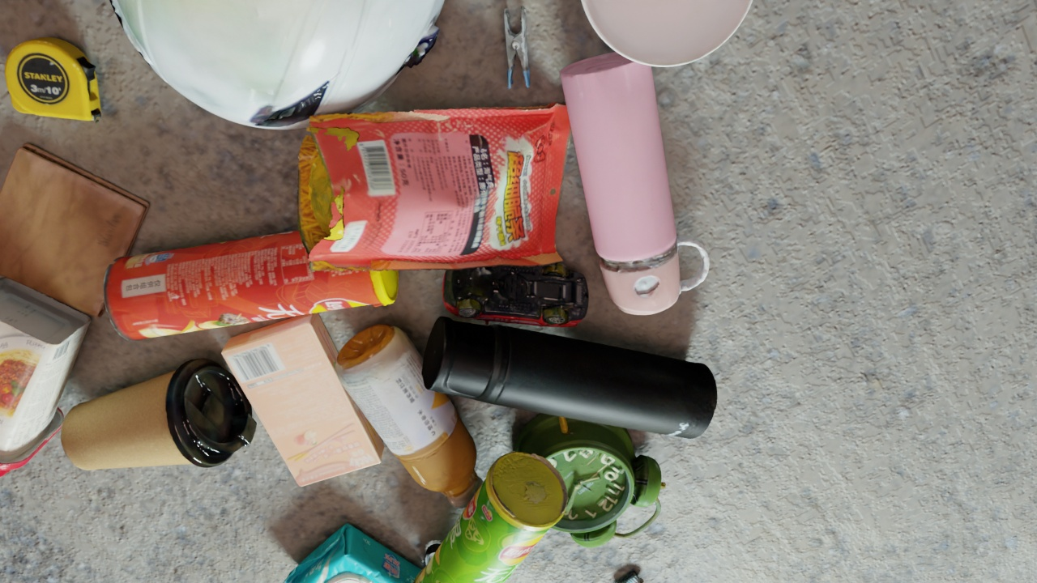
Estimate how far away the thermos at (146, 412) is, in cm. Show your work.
Opposite edges: (72, 463), (245, 394)
Physical size across the view: about 16.0 cm
Apparent size = sqrt((245 - 72)^2 + (463 - 394)^2) = 186 px
Focal length: about 740 px
Depth = focal length * physical size / apparent size = 740 * 16.0 / 186 = 63.7 cm
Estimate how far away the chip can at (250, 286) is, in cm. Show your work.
Opposite edges: (107, 312), (396, 271)
Physical size across the view: about 23.2 cm
Apparent size = sqrt((396 - 107)^2 + (312 - 271)^2) = 292 px
Depth = focal length * physical size / apparent size = 740 * 23.2 / 292 = 58.8 cm
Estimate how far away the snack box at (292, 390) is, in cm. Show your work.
Opposite edges: (268, 325), (340, 475)
Physical size across the view: about 15.0 cm
Apparent size = sqrt((340 - 268)^2 + (475 - 325)^2) = 166 px
Depth = focal length * physical size / apparent size = 740 * 15.0 / 166 = 66.9 cm
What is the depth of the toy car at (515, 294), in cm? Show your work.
Opposite edges: (443, 294), (588, 294)
Physical size across the view: about 12.1 cm
Apparent size = 588 - 443 = 145 px
Depth = focal length * physical size / apparent size = 740 * 12.1 / 145 = 61.8 cm
